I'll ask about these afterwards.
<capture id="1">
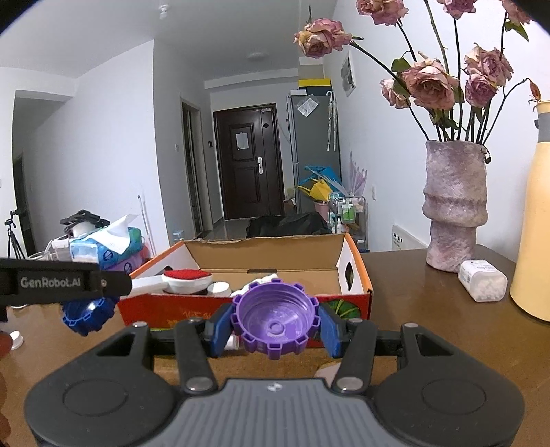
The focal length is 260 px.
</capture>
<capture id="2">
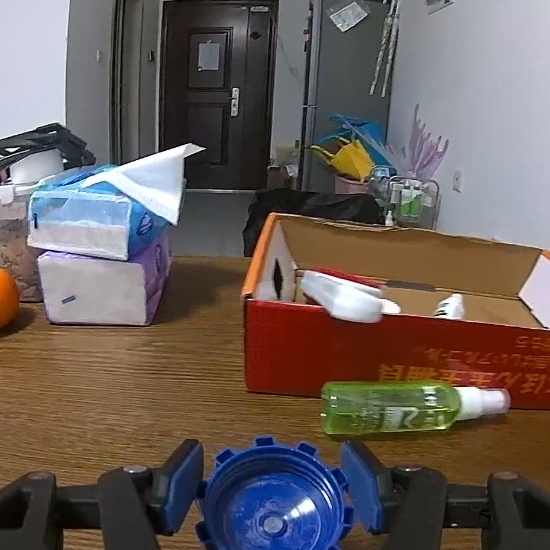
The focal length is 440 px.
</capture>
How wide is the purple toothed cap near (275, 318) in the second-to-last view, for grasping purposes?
4.6 cm
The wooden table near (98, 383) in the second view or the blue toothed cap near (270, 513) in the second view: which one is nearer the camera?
the blue toothed cap
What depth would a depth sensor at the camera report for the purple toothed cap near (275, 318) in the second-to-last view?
14.4 cm
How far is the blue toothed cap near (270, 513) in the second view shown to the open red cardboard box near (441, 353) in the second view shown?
17.7 cm
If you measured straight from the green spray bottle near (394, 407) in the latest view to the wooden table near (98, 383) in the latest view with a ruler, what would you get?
20.4 cm
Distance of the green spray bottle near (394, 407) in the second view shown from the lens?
25.5 cm
